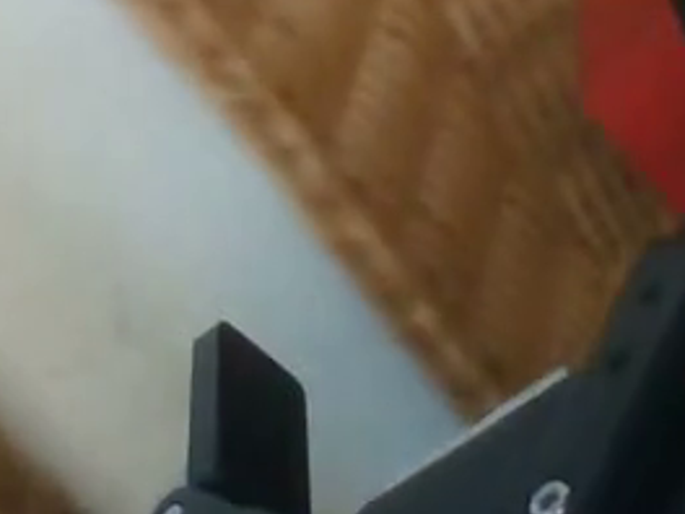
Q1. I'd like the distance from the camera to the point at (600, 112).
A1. ~28.2 cm

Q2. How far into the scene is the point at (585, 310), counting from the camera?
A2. ~35.3 cm

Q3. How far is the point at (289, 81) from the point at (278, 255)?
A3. ~9.4 cm

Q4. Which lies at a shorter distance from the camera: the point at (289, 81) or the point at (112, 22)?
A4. The point at (289, 81)

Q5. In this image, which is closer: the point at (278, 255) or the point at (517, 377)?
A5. The point at (517, 377)

